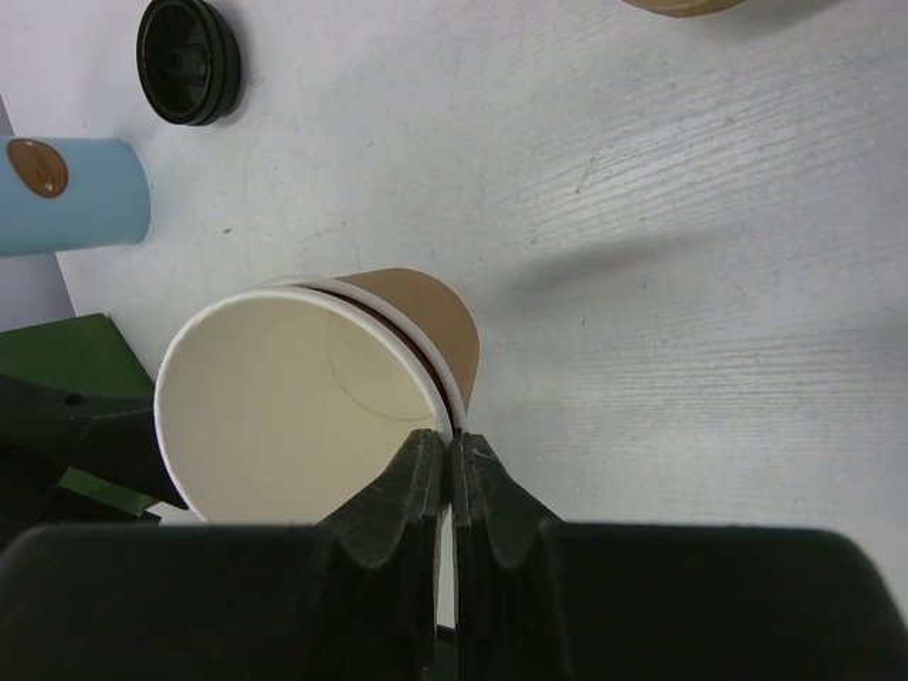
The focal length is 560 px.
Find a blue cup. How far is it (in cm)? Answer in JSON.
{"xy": [74, 195], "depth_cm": 48.9}
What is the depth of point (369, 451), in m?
0.204
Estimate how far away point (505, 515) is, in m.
0.081
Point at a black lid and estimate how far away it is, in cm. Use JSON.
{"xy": [187, 53], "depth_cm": 42.0}
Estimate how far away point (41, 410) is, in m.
0.218
